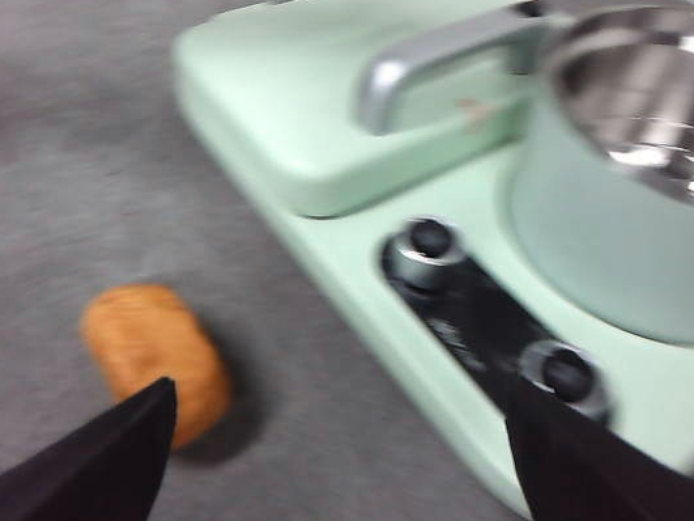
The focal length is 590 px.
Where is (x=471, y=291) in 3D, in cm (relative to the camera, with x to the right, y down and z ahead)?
(6.2, 1.5, 29.7)

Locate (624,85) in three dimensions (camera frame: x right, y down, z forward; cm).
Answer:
(15.1, -9.5, 32.3)

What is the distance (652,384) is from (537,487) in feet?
0.643

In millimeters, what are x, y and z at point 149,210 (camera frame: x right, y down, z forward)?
(-134, -34, 399)

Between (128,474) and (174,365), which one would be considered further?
(174,365)

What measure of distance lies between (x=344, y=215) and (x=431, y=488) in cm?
14.8

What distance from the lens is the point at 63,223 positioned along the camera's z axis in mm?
385

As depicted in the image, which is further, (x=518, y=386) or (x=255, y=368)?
(x=255, y=368)

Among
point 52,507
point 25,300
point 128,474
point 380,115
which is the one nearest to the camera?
point 52,507

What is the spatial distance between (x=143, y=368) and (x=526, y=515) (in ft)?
0.588

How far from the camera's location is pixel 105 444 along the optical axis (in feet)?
0.302

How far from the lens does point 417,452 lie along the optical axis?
30.0 centimetres

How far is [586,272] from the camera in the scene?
28.3 cm

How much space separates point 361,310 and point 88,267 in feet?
0.598

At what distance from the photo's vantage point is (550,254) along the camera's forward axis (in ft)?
0.974

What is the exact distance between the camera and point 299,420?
0.307 m

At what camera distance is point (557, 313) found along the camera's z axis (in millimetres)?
294

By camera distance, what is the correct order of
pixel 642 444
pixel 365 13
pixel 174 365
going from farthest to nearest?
pixel 365 13
pixel 174 365
pixel 642 444

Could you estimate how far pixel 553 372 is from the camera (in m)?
0.250

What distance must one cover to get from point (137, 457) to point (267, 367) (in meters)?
0.225

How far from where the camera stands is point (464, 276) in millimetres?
303

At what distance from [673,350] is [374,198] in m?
0.167

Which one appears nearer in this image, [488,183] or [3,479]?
[3,479]
